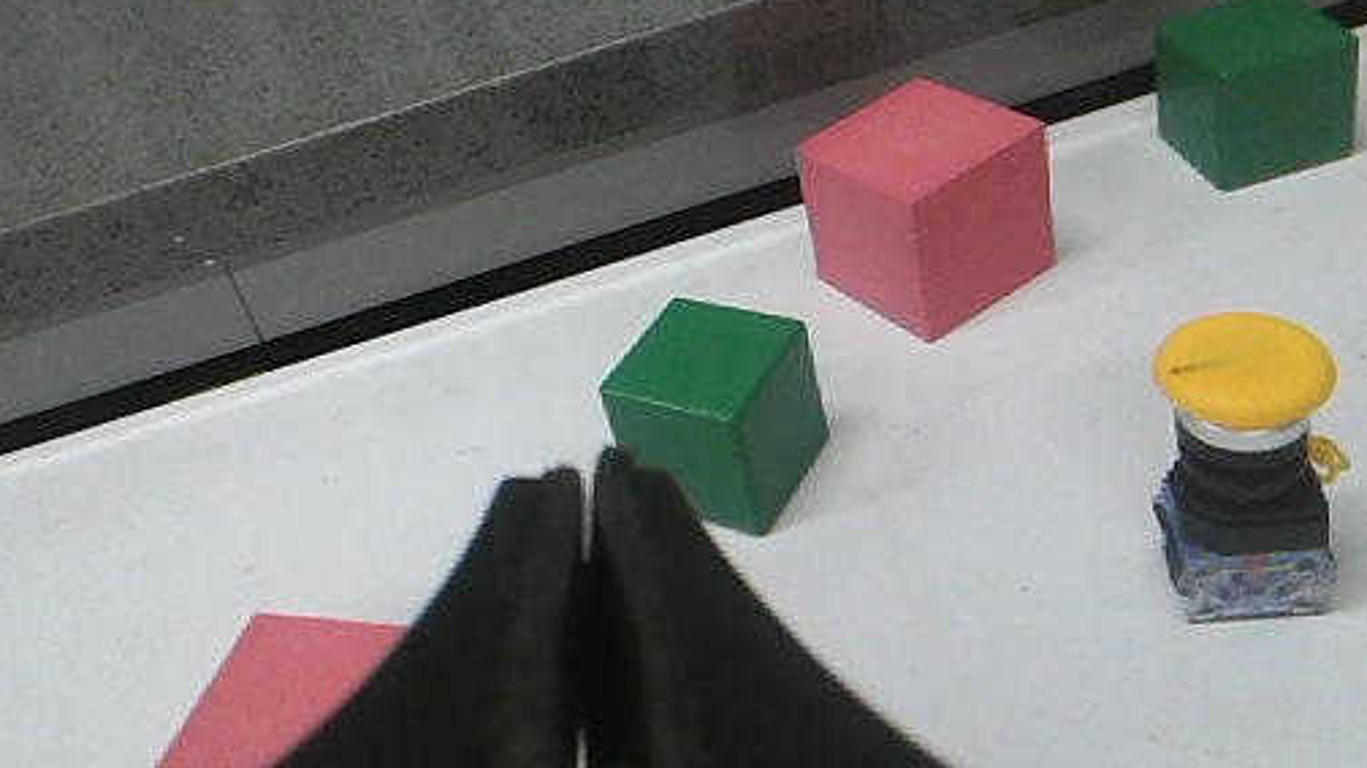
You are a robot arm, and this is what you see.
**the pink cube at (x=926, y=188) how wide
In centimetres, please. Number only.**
9.2

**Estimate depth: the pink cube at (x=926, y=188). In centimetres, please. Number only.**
43.5

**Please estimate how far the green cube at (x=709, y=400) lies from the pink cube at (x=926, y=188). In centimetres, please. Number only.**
10.7

